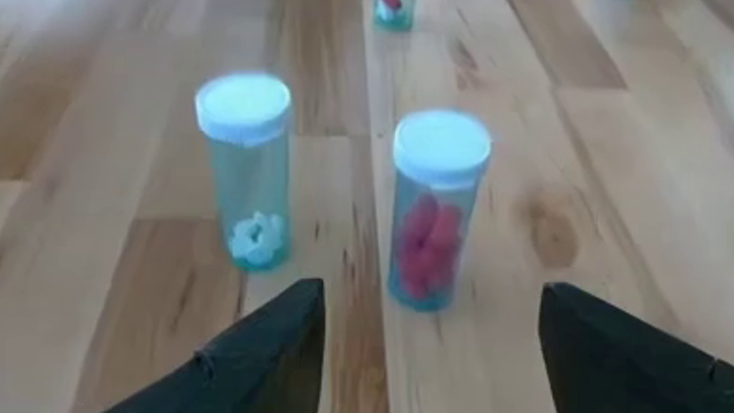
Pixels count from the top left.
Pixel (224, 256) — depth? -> 212 millimetres
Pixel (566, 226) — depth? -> 229 millimetres
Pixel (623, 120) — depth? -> 283 millimetres
